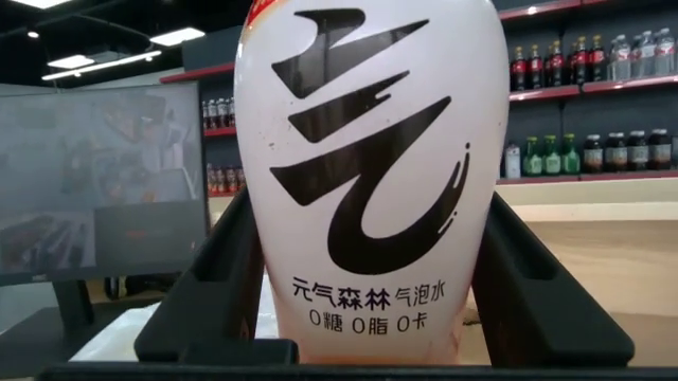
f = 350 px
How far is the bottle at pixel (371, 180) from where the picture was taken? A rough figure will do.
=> 7 cm.
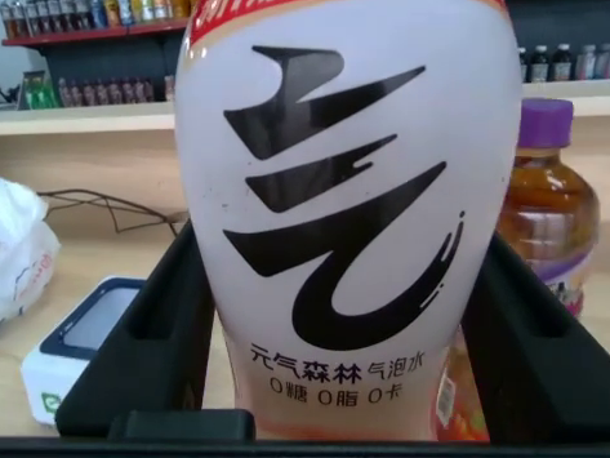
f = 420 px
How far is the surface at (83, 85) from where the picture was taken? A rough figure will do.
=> 225 cm.
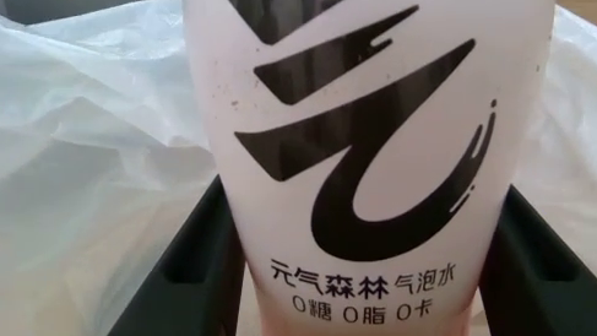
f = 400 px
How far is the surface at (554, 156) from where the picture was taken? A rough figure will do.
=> 13 cm.
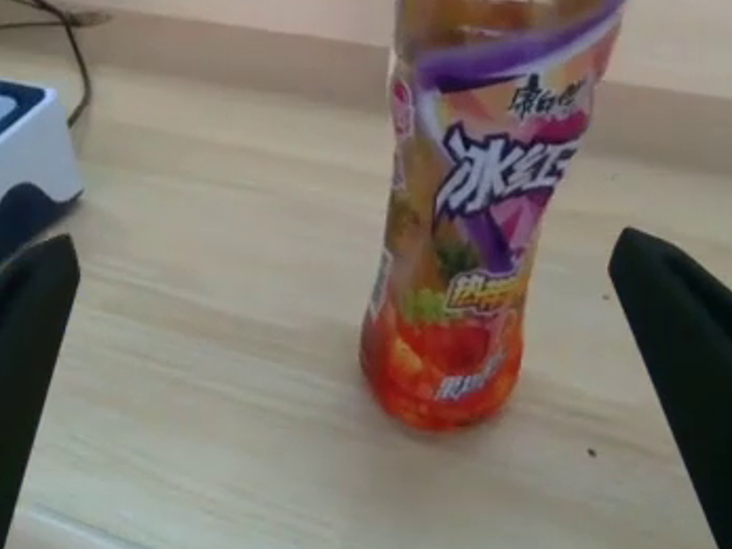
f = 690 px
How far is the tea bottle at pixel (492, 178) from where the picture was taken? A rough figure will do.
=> 20 cm.
